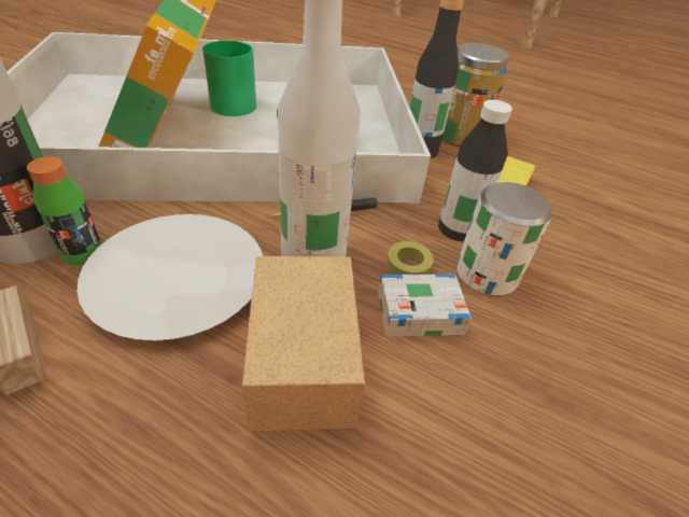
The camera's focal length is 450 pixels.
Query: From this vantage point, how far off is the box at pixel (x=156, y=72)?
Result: 20.7 inches
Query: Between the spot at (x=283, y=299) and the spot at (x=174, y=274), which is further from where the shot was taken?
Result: the spot at (x=174, y=274)
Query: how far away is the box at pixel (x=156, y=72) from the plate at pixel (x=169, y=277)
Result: 9.5 inches
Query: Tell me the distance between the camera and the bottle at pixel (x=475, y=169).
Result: 20.2 inches
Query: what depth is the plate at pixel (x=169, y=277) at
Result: 19.5 inches
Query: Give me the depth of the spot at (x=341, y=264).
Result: 17.0 inches
